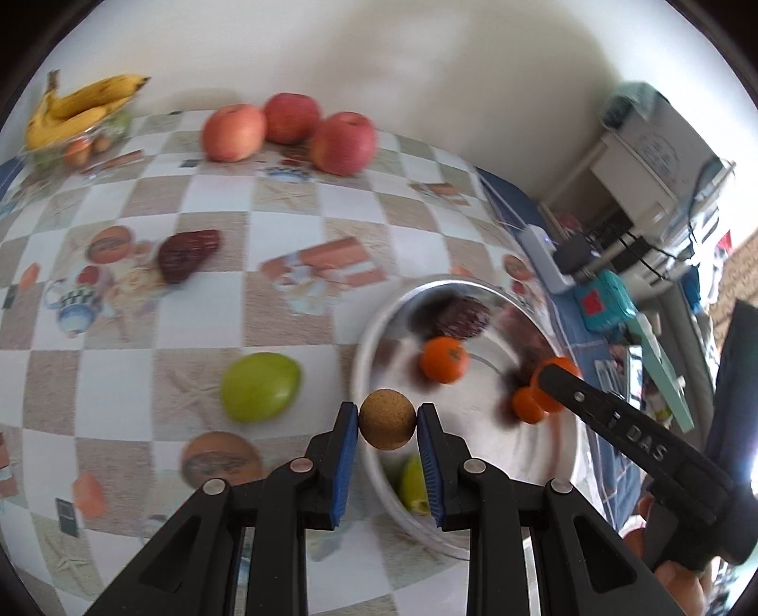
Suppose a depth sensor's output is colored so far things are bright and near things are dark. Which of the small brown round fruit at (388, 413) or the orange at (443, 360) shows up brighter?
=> the orange
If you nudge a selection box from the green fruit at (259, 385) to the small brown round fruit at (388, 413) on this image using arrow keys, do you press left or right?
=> right
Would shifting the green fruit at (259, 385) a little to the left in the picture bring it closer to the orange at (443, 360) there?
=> no
